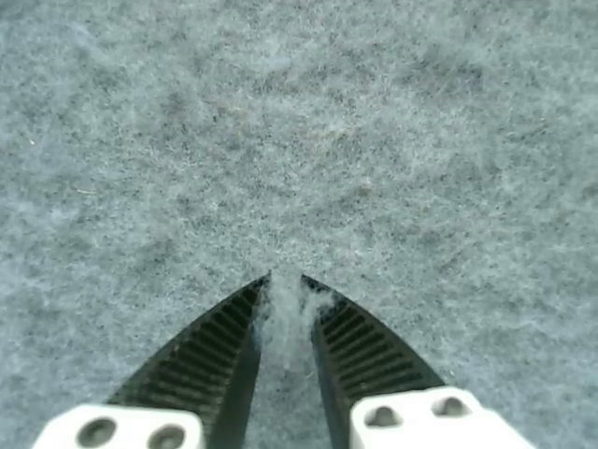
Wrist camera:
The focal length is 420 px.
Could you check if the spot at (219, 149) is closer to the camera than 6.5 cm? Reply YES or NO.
NO

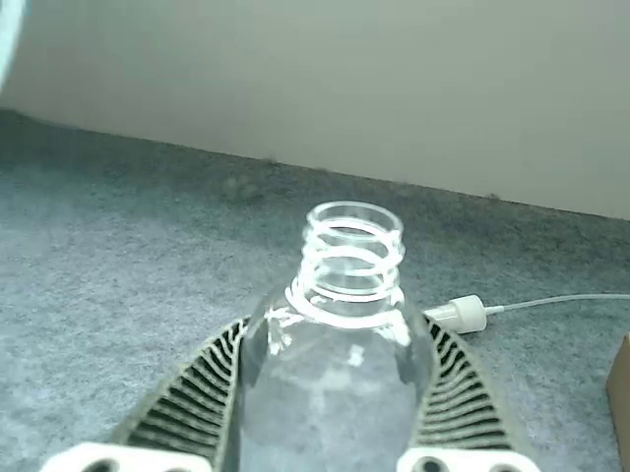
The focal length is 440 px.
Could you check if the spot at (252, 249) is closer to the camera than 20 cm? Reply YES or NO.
NO

